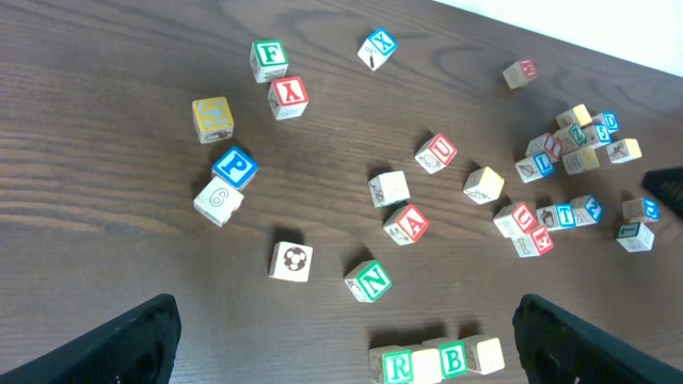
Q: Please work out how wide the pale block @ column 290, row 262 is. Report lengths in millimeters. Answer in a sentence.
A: The physical width of the pale block @ column 290, row 262 comes out to 33 mm.
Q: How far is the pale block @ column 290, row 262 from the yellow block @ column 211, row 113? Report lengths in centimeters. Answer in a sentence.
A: Measured in 3D, the distance from the pale block @ column 290, row 262 to the yellow block @ column 211, row 113 is 15.1 cm.
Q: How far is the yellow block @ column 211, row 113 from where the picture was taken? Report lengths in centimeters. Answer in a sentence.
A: From where the picture was taken, the yellow block @ column 211, row 113 is about 31.1 cm away.
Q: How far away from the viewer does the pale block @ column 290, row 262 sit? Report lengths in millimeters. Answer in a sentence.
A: Seen from the camera, the pale block @ column 290, row 262 lies at a depth of 302 mm.
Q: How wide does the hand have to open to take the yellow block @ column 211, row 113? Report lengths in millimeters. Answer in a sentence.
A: The width of the yellow block @ column 211, row 113 is 30 mm.
